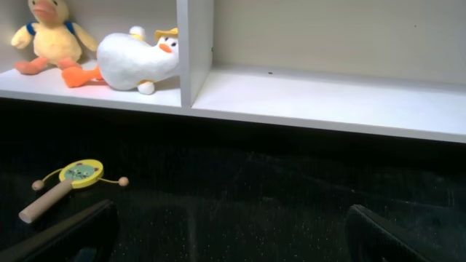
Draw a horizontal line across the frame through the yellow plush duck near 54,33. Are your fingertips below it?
yes
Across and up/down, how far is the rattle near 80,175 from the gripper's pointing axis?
left 197 millimeters, then down 117 millimeters
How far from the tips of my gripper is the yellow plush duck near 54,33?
439 millimeters
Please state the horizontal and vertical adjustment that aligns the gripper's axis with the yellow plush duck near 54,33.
left 289 millimeters, then up 36 millimeters
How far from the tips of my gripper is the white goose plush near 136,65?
284 millimeters
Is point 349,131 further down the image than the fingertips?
no
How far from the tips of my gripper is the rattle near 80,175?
282 millimeters
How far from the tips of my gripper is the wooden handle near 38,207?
265 millimeters
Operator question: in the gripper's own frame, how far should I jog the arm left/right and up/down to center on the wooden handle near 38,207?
left 211 millimeters, then down 118 millimeters
